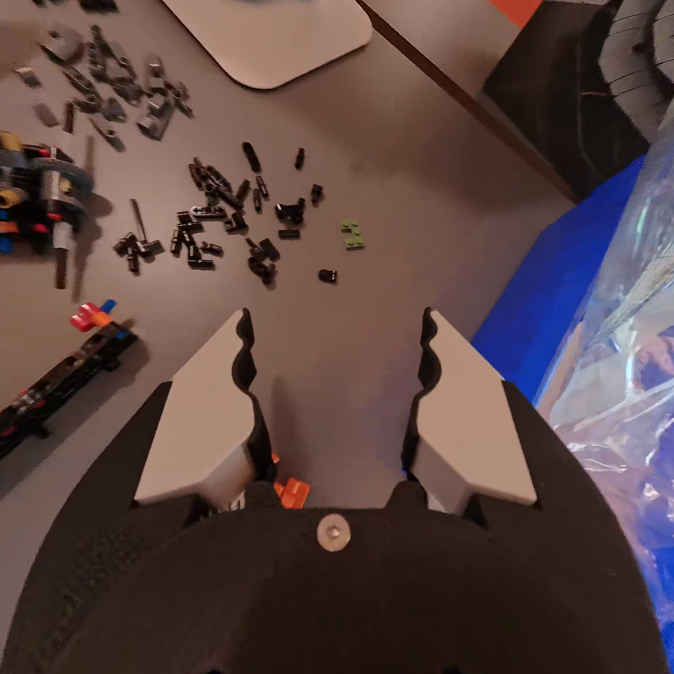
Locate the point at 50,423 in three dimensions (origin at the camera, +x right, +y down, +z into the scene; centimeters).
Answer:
(-16.2, 4.9, 16.0)

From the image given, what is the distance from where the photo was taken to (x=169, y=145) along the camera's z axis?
209 mm

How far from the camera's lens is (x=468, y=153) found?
0.941 ft

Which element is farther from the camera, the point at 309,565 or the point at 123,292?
the point at 123,292

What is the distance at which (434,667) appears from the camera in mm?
37

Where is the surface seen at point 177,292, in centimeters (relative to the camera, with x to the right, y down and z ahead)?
(-10.8, -3.0, 19.1)

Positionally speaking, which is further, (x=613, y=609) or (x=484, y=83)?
(x=484, y=83)

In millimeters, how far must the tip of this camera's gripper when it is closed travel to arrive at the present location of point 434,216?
170

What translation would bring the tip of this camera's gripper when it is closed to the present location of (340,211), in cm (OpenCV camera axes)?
(0.3, -9.0, 8.4)

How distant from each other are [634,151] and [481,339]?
0.242 meters

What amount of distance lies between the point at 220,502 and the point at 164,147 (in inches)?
9.81

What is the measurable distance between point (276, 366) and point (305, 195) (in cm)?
14.1

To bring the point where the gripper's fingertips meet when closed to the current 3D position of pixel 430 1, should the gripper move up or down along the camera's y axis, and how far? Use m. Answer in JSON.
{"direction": "up", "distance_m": 0.362}

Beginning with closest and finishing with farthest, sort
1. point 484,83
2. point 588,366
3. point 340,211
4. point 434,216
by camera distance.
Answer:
point 588,366 → point 340,211 → point 434,216 → point 484,83

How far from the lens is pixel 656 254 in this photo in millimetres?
105

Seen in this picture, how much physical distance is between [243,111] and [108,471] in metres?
0.273

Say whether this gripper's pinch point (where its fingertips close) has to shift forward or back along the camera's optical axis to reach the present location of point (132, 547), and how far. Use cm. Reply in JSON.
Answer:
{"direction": "back", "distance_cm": 10.2}

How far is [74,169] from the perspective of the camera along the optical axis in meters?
0.167

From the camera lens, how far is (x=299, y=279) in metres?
0.215

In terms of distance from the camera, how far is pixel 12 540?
146mm

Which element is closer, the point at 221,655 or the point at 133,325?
the point at 221,655

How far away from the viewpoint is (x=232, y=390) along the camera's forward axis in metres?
0.084

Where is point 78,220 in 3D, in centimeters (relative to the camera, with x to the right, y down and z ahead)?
(-16.5, -7.4, 18.1)

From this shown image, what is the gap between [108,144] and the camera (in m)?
0.198

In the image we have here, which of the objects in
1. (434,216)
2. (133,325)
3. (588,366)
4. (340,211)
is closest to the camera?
(588,366)

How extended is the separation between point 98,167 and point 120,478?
0.229 metres

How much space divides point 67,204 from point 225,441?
195 millimetres
